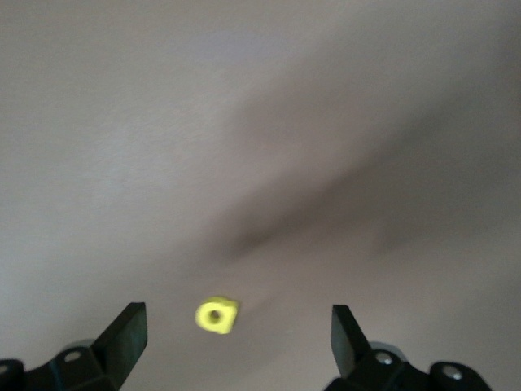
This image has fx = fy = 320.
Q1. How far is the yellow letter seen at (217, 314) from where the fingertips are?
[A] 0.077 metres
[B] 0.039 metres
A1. [A] 0.077 metres

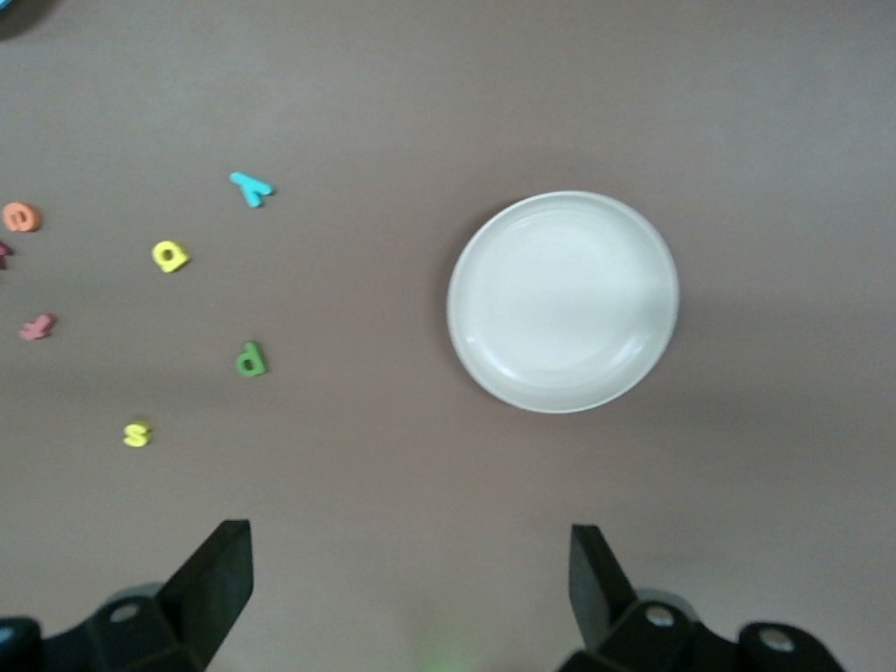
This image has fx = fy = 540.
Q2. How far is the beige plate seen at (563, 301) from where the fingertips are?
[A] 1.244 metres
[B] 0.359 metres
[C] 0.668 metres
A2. [B] 0.359 metres

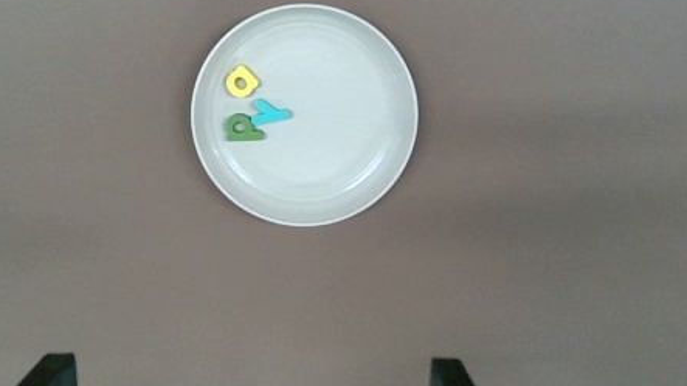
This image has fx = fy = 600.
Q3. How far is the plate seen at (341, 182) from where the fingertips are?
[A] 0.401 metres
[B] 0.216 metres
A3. [A] 0.401 metres

